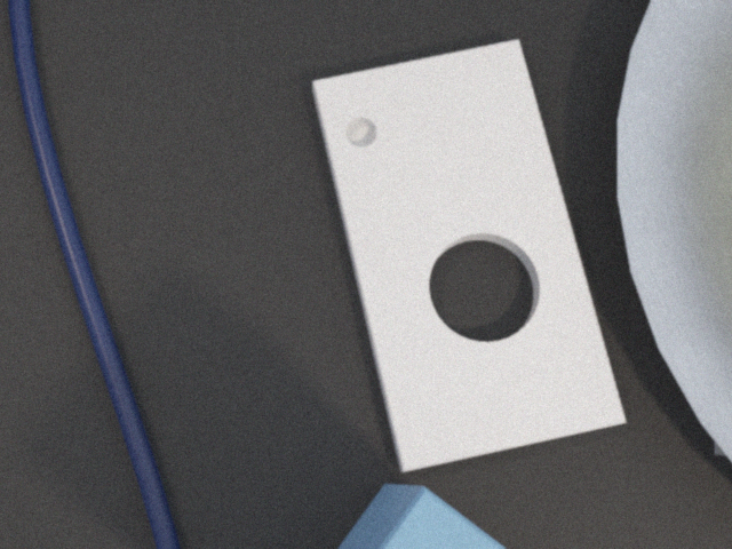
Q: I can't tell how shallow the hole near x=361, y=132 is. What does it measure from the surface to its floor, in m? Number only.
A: 0.004
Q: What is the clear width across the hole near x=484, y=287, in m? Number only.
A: 0.032
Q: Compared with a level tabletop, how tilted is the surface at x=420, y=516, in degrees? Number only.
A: 0
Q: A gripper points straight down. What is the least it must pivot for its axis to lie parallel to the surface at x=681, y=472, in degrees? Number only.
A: 90
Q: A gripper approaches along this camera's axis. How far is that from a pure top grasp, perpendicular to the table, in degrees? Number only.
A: 12
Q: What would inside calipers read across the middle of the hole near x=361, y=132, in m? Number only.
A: 0.009
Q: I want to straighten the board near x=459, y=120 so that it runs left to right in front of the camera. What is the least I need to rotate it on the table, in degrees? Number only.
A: 77
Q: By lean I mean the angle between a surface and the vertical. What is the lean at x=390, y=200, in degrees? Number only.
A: 90
